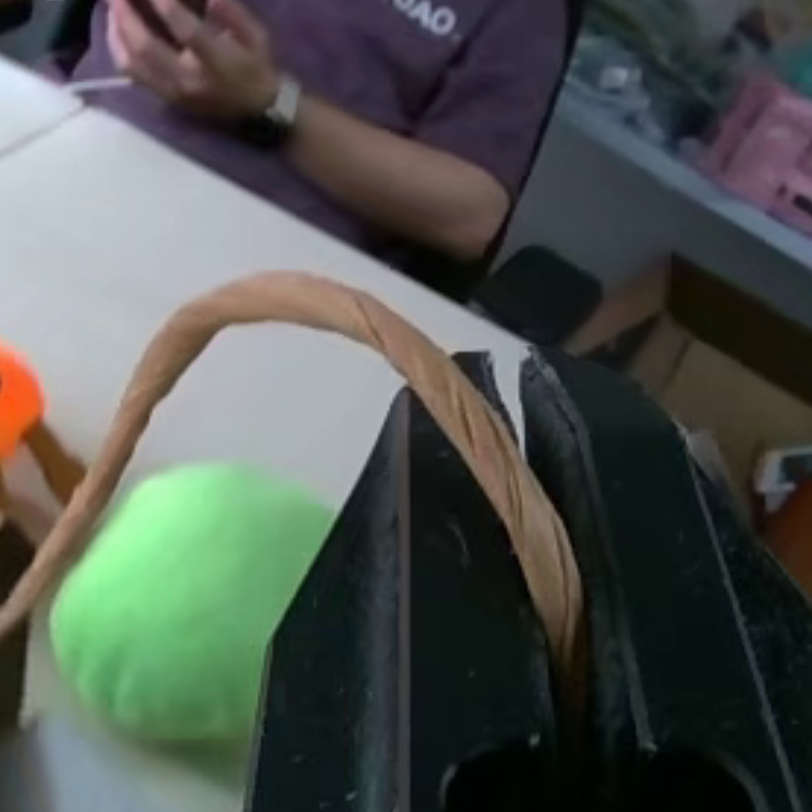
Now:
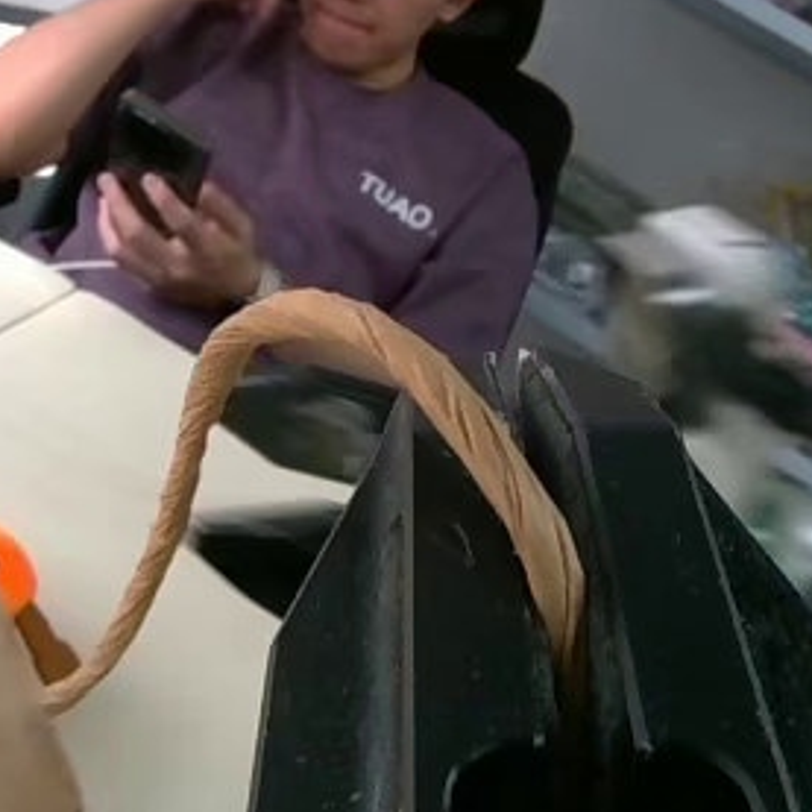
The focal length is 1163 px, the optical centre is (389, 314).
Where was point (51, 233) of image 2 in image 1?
[66, 52]
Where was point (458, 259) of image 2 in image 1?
[485, 63]
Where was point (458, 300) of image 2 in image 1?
[485, 105]
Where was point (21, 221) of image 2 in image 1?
[37, 42]
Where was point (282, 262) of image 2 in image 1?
[302, 73]
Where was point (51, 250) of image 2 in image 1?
[66, 71]
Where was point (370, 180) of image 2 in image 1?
out of view
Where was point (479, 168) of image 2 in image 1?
out of view
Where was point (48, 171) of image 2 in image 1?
out of view
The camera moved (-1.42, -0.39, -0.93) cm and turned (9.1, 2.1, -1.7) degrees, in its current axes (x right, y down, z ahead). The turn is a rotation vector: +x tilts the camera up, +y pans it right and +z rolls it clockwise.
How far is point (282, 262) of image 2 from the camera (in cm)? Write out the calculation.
Same point in image 1: (302, 73)
Lens distortion: small
With the camera's turn undone = (302, 73) rotated by (-9.1, -2.1, 1.7) degrees = (265, 258)
Parallax in x = 265 - 282 = -17 px
Pixels from centre = 265 - 389 = -124 px
Depth = (focal length * move right - pixels from centre * move ahead) / parallax = (1163 * (-1.42) - (-124) * (-0.93)) / (-17) = (-1651.46 - 115.32) / (-17) = -1766.78 / (-17) = 103.9 cm
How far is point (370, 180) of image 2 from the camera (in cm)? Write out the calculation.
Same point in image 1: out of view, so can't triangulate
Depth by eye: about 107.1 cm
